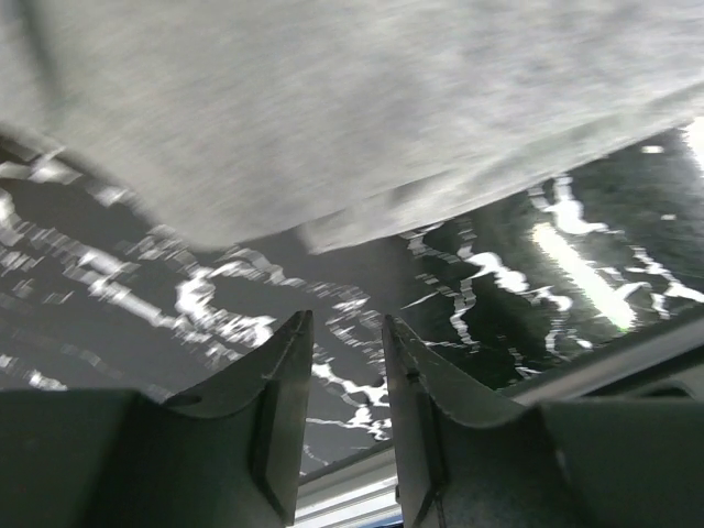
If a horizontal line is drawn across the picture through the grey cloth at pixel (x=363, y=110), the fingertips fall below it.
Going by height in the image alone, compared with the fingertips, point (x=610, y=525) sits lower.
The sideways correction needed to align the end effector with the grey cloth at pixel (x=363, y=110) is 5 mm right.
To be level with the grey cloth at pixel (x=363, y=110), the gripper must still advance 37 mm.
